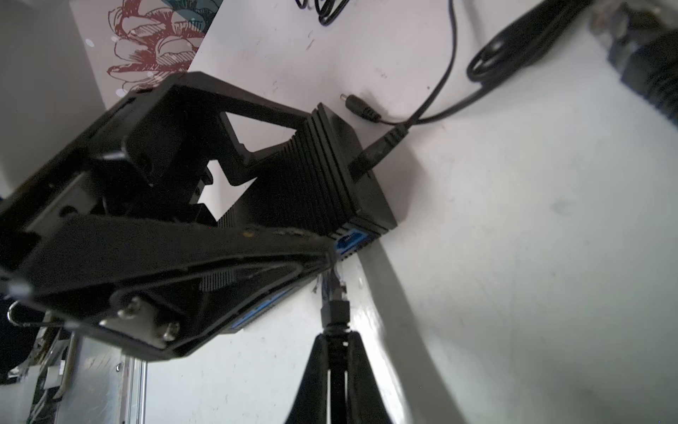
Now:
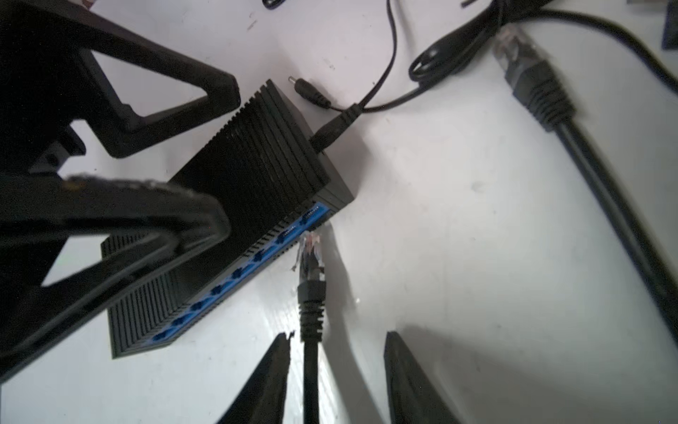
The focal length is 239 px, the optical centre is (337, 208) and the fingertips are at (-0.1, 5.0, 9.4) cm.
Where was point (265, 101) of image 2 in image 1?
[315, 126]
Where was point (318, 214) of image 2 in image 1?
[357, 239]
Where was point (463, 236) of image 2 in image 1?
[539, 268]
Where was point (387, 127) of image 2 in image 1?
[444, 136]
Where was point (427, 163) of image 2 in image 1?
[492, 177]
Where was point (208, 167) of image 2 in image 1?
[269, 187]
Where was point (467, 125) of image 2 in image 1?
[547, 127]
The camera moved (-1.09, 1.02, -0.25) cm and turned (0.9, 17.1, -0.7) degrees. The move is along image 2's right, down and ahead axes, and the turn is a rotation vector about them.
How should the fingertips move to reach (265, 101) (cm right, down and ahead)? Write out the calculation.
In image 1: (315, 126)
Lens distortion: small
With the camera's turn undone = (315, 126) rotated by (-0.9, -17.1, 0.7) degrees = (240, 123)
Shift in x = 240 - 265 = -25 px
Pixels from centre = 240 - 337 = -97 px
Depth = (focal length × move right - pixels from centre × move ahead) / shift = (239 × (-1.09) - (-97) × (-0.25)) / (-25) = (-260.51 - 24.25) / (-25) = -284.76 / (-25) = 11.4 cm
Right of the camera ≈ -3.4 cm
Down from the camera ≈ -4.8 cm
Offset = (right, down, depth) - fingertips = (-3.4, -4.8, 11.4) - (-0.1, 5.0, 9.4) = (-3.3, -9.8, 2.0) cm
Between the fingers? no
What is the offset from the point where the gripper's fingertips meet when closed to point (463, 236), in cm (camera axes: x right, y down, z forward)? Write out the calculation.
In image 1: (539, 268)
Lens distortion: small
With the camera's turn undone = (539, 268) rotated by (-0.9, -17.1, 0.7) degrees = (439, 263)
Shift in y = 263 - 236 = 27 px
Pixels from centre = 263 - 208 = 55 px
Depth = (focal length × move down - pixels from centre × move ahead) / shift = (239 × 1.02 - 55 × (-0.25)) / 27 = (243.78 - (-13.75)) / 27 = 257.53 / 27 = 9.5 cm
Right of the camera = (x - centre x) × depth / focal length = (463 - 337) × 9.5 / 239 = 5.0 cm
Down from the camera = (y - centre y) × depth / focal length = (236 - 208) × 9.5 / 239 = 1.1 cm
Offset = (right, down, depth) - fingertips = (5.0, 1.1, 9.5) - (-0.1, 5.0, 9.4) = (5.1, -3.9, 0.1) cm
Between the fingers? no
